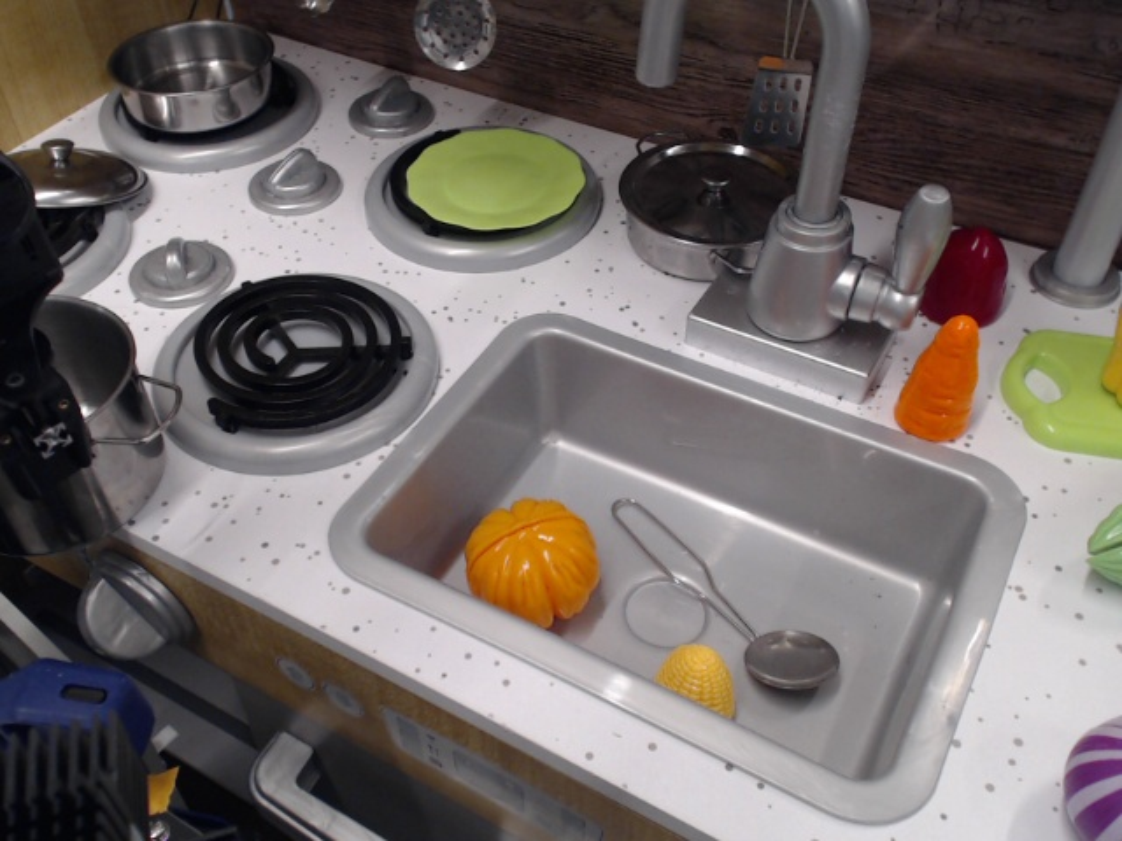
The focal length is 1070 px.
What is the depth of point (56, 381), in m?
0.332
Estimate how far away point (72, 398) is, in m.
0.339
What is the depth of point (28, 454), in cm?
33.7
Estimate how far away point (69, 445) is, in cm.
36.1
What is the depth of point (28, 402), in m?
0.317
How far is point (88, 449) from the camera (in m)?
0.360
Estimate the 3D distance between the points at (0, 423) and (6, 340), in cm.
2.5
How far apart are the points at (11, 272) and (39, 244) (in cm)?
1.2
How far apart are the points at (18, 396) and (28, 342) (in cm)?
2.1
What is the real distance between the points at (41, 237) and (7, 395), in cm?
5.3
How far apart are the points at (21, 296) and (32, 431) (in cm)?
4.5
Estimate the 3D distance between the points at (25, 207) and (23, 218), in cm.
0.3
